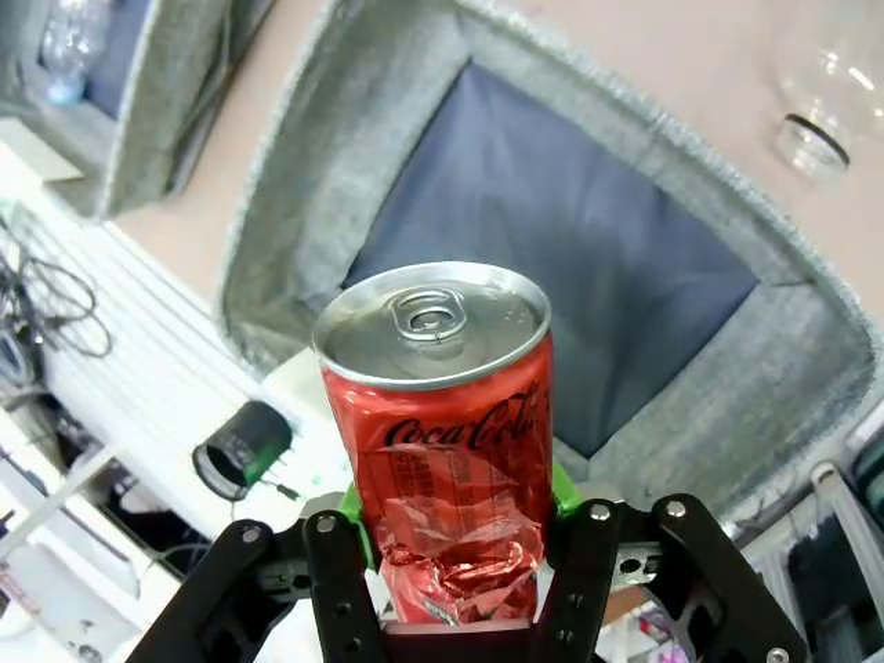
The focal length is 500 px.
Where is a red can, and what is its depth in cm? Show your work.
Location: (434, 351)
Edge pixels: (347, 450), (552, 435)
Span in the image = √((552 − 347)² + (450 − 435)²) = 206 px
True span ≈ 4.5 cm
Depth = focal length × true span / span in the image = 500 × 4.5 / 206 = 10.9 cm
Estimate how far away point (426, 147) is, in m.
0.272
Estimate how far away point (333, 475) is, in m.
0.571
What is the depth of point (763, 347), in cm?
24.2
